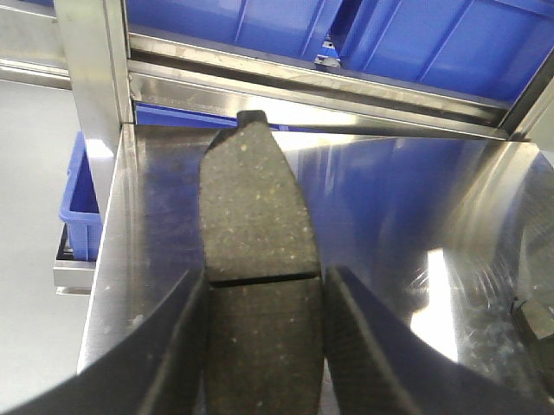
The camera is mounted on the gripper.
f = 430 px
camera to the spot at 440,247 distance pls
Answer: 491mm
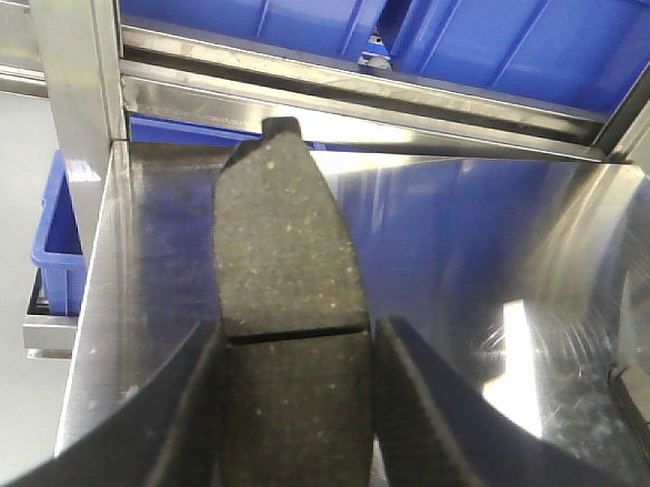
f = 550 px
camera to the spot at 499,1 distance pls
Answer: 602mm
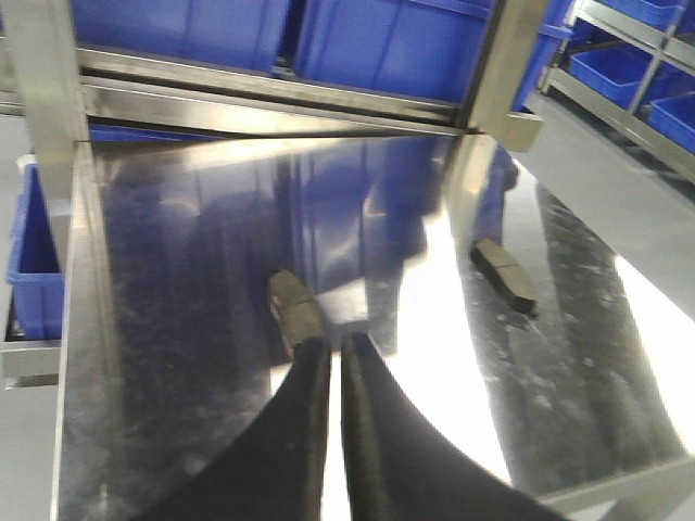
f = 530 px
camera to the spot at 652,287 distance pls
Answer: 615mm
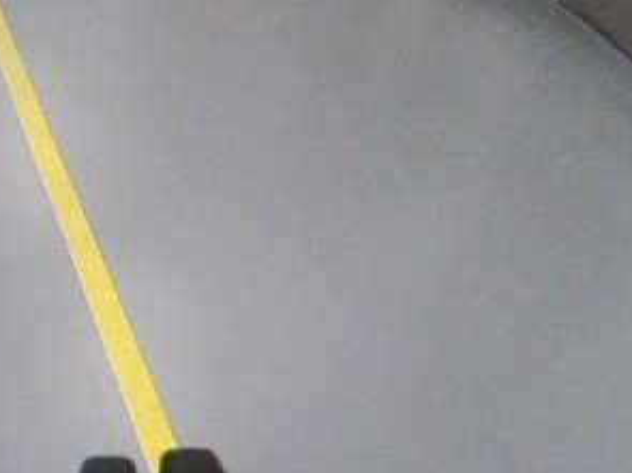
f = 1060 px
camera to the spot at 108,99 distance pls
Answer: 2225mm
